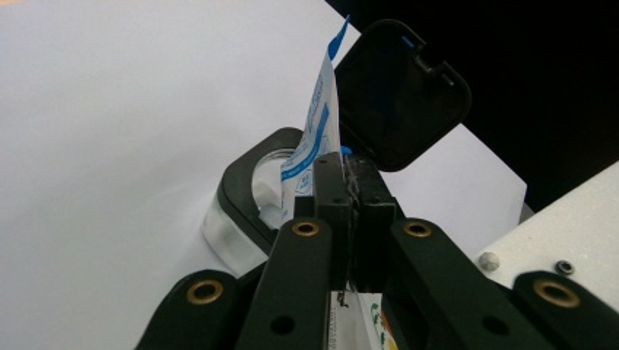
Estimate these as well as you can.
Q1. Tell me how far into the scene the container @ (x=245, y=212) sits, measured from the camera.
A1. 164 millimetres, roughly.

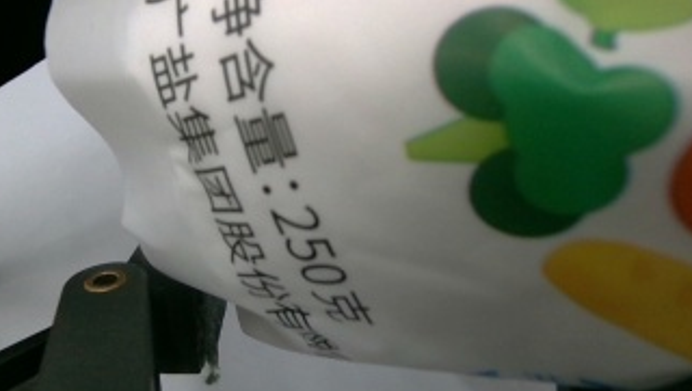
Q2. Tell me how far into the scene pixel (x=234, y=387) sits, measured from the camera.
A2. 151 millimetres, roughly.

